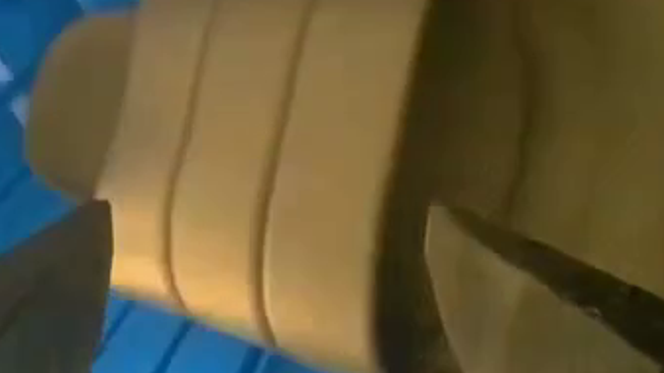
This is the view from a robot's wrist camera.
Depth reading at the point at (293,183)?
0.139 m
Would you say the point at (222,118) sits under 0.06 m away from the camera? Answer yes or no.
no
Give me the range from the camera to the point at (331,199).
0.135 m
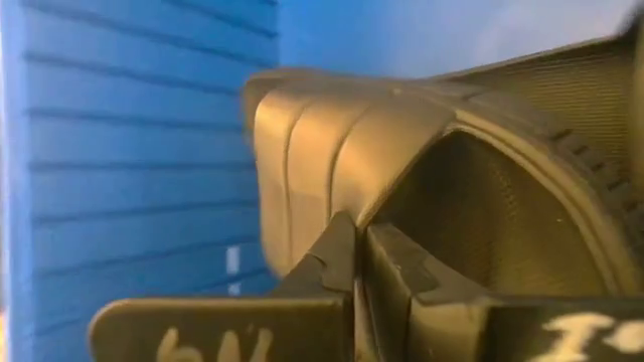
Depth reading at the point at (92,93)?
0.199 m
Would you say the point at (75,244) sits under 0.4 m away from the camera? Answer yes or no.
yes
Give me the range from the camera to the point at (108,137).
0.206 m
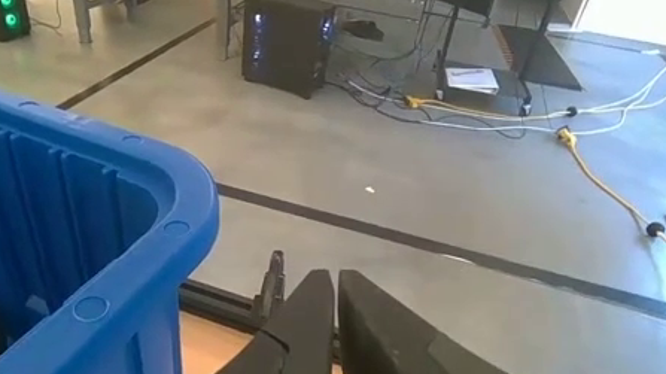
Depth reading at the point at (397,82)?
3.153 m
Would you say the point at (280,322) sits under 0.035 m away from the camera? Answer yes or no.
no
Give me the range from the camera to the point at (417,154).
2.539 m
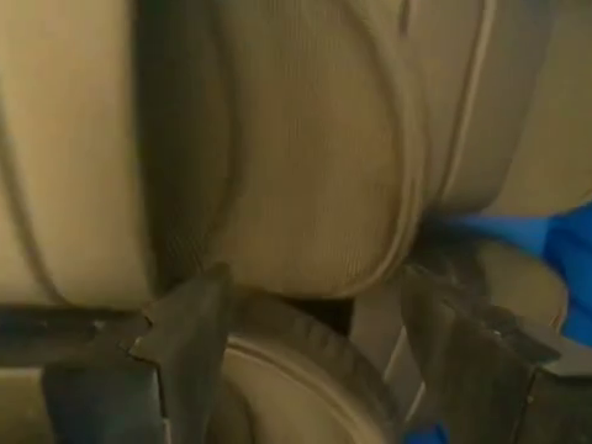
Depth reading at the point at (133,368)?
0.055 m
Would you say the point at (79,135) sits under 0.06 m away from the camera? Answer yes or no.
no
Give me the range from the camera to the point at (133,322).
0.070 m
